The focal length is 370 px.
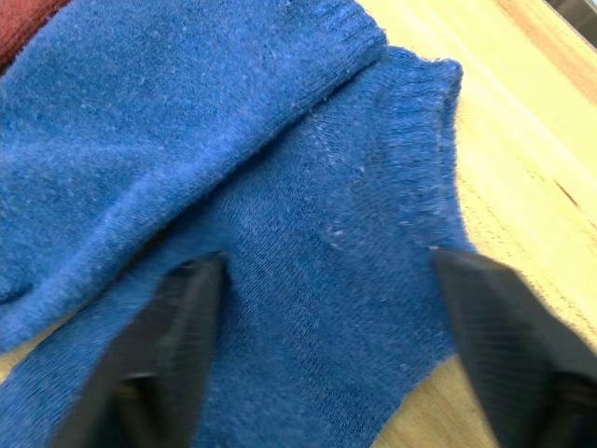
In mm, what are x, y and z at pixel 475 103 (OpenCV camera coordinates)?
(65, -43, 132)

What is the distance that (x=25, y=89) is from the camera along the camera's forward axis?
103mm

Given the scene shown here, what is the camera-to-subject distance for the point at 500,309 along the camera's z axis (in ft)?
0.236

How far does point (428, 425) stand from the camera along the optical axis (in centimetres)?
10.6

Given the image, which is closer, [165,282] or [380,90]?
[165,282]

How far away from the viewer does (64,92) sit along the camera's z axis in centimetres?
10.6

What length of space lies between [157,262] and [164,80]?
54 millimetres

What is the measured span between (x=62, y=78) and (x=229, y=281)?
0.078 metres

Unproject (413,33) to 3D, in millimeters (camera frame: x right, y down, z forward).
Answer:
(42, -69, 133)

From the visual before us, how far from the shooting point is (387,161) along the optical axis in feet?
0.342

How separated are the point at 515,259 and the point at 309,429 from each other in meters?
0.088

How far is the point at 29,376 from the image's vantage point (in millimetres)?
92

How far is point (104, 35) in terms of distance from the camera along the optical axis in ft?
0.350

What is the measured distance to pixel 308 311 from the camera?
0.100m

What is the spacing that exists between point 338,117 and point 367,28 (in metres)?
0.030

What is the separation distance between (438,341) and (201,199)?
0.077m

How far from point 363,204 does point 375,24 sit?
0.056 m

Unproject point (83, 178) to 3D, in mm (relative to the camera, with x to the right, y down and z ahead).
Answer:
(-59, -12, 98)

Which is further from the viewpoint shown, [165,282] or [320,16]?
[320,16]

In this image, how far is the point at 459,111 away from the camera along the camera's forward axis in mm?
130

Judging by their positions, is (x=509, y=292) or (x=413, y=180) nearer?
(x=509, y=292)
